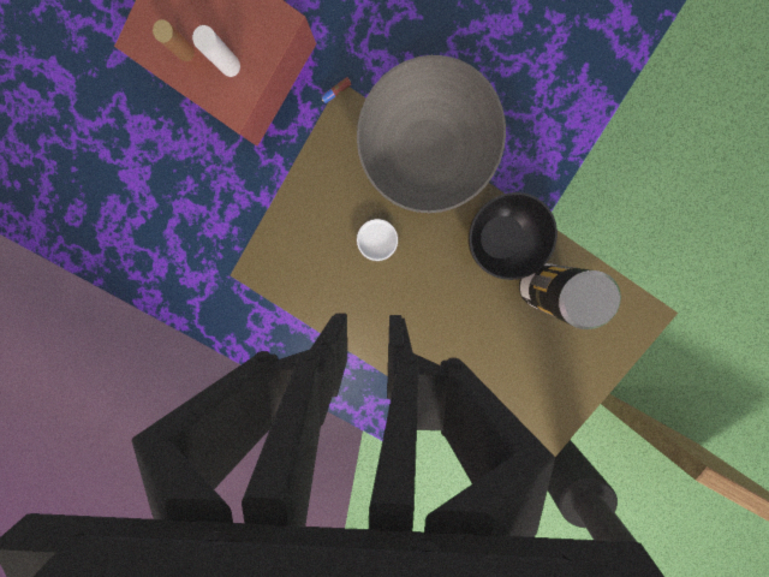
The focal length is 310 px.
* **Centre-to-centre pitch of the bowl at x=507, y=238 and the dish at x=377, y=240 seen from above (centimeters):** 18
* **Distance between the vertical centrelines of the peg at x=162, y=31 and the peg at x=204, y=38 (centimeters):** 6
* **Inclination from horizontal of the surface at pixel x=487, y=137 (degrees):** 52
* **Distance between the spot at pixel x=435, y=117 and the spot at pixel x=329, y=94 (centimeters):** 15
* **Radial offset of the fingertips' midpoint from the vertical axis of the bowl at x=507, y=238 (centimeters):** 17
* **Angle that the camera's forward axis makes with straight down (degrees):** 9
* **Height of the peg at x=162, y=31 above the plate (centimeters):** 4
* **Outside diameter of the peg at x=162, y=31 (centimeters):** 2
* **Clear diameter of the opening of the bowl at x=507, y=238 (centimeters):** 11
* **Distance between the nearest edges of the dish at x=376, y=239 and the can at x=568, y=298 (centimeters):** 19
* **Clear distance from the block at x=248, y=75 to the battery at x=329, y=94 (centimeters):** 4
